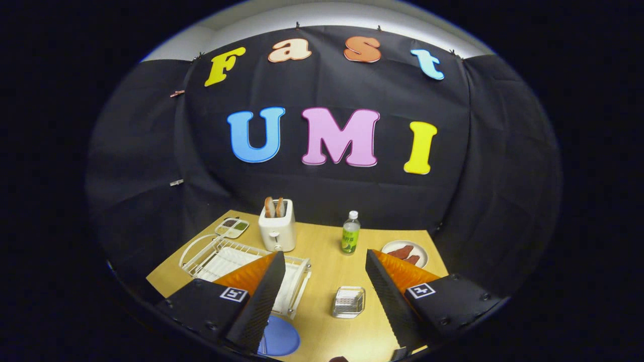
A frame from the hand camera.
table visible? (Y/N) Y
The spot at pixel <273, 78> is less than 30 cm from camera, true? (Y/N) N
